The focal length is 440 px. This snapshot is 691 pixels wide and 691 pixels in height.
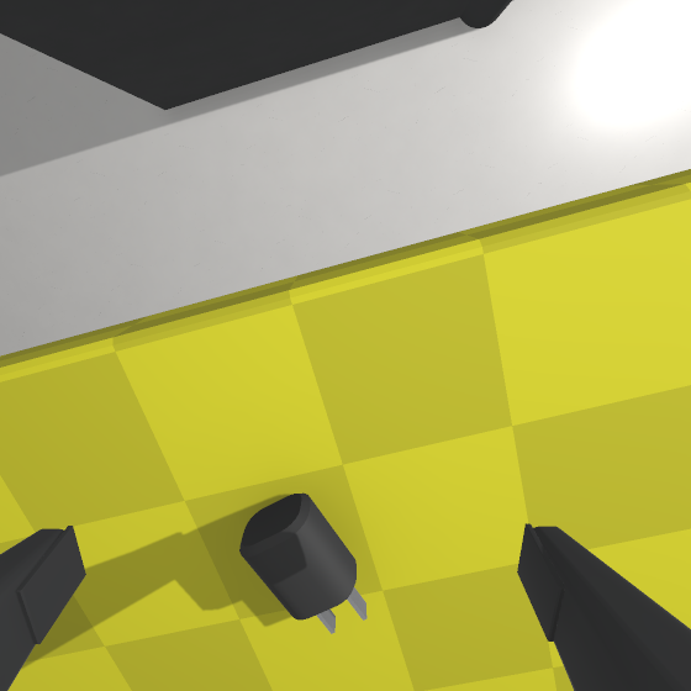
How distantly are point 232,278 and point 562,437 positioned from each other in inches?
36.51

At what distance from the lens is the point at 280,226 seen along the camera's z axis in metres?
0.957

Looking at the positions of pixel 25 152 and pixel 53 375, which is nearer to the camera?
pixel 53 375

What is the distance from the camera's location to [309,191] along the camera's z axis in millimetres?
933

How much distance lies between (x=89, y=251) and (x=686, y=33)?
1.280 meters

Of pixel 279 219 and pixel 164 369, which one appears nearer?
pixel 164 369

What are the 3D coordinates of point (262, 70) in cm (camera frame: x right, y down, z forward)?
(-15.4, -50.8, 81.6)

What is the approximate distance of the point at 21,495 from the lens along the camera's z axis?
153 mm

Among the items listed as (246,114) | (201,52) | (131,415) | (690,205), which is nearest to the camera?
(690,205)

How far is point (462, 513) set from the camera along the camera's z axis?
0.154 m

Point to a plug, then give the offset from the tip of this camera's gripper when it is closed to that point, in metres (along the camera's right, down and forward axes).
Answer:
[301, 559], offset (-0.003, 0.021, 0.038)

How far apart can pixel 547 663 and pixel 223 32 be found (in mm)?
755

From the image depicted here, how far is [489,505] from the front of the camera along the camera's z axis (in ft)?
0.501

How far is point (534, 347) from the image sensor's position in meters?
0.134

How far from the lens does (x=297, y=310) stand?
0.429ft

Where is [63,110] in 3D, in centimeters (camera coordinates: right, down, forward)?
(-56.6, -47.2, 88.7)

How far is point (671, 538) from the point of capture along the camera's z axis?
0.514 ft

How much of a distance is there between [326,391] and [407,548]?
0.068 metres
